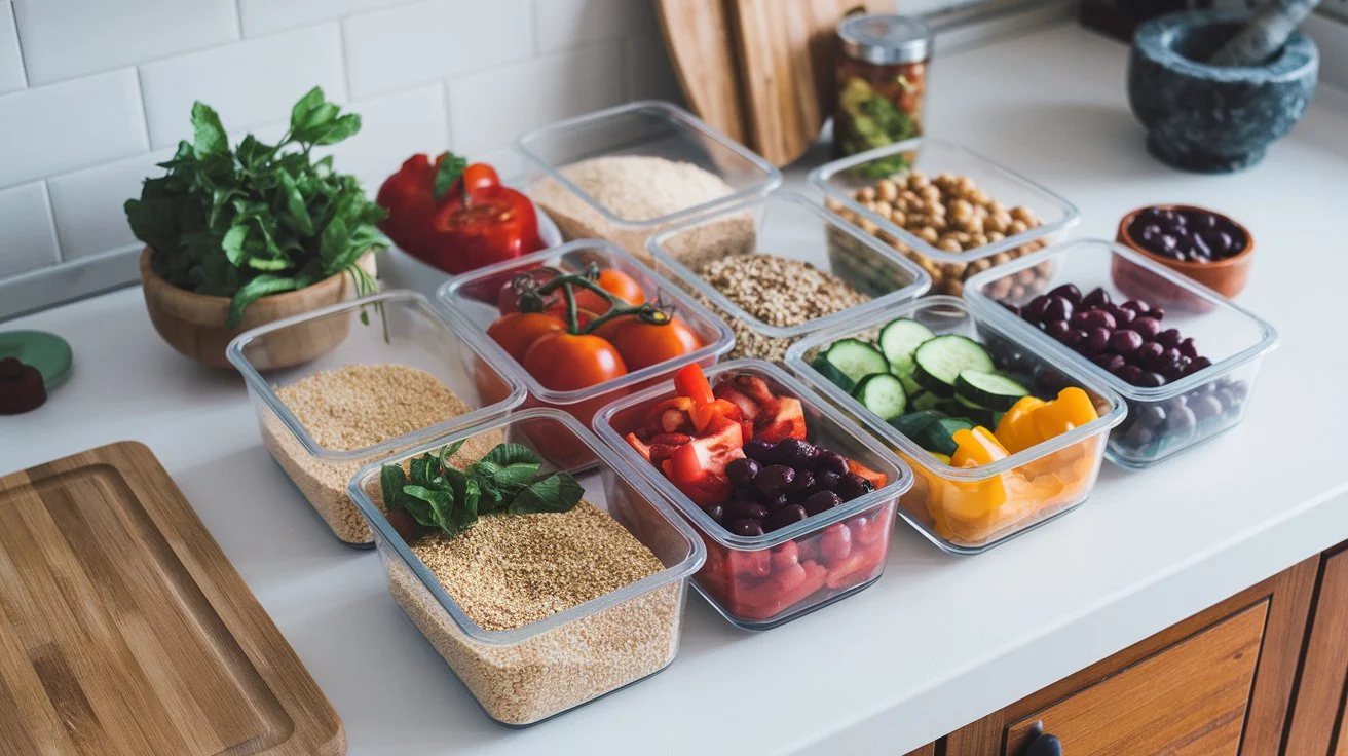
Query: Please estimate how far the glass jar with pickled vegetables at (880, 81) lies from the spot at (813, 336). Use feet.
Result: The distance is about 1.0 feet.
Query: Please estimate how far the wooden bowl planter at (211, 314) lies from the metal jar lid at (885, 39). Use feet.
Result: The distance is about 1.8 feet.
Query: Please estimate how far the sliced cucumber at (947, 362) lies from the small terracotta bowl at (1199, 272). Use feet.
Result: The distance is about 0.7 feet.
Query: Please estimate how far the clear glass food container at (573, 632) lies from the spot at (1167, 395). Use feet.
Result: The distance is about 1.3 feet.
